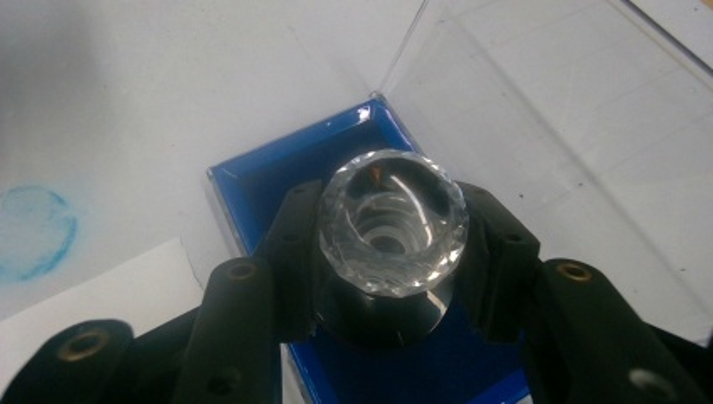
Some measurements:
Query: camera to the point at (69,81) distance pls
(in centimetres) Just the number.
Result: 19.2
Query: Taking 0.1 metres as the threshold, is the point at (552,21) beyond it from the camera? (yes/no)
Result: yes
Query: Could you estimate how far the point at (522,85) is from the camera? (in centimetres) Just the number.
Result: 19.7
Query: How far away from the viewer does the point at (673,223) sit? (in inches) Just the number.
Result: 6.6
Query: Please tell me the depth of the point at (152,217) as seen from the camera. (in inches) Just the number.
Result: 6.4
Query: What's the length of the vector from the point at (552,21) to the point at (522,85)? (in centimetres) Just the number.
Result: 5.7
